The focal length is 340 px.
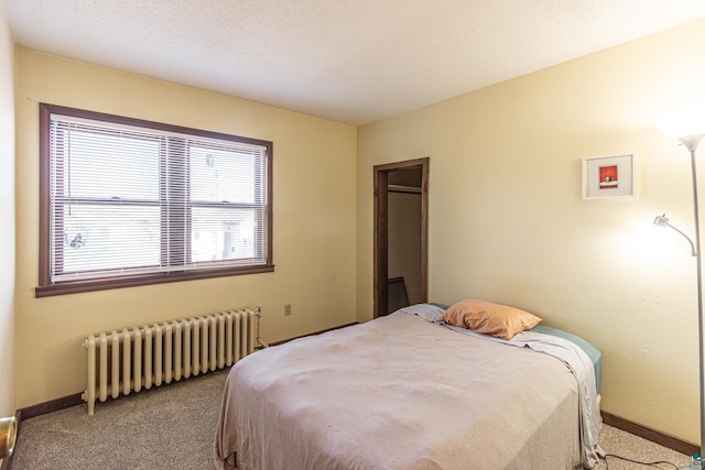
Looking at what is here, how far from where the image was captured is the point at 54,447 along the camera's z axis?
6.57ft

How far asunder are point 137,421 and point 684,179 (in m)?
3.77

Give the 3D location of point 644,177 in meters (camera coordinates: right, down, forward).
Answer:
(1.83, -0.36, 2.10)

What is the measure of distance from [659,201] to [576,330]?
1.00 metres

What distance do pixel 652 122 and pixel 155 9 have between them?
9.78 feet

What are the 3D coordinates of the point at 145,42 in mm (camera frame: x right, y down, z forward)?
(-1333, -1244, 2166)

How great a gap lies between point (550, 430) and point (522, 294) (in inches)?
50.9

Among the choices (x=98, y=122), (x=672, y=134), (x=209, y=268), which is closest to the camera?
(x=672, y=134)

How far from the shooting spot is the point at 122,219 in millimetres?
2617

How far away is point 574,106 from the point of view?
2383mm

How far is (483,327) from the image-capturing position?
2408mm

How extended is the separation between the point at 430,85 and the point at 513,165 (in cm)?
97

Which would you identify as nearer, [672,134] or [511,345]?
[672,134]

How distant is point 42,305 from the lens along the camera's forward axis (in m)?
2.32

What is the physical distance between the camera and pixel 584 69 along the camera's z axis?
233 cm

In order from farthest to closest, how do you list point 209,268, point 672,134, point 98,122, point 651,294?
point 209,268, point 98,122, point 651,294, point 672,134

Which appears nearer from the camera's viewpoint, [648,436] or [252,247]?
[648,436]

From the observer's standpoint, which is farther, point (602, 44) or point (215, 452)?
point (602, 44)

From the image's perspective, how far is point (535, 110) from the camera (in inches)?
102

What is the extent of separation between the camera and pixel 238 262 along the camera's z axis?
3.26 meters

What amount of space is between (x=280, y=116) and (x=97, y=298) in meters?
2.29

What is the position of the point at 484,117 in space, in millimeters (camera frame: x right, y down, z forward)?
(1135, -1017, 2895)

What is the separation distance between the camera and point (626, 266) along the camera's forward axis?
2178mm
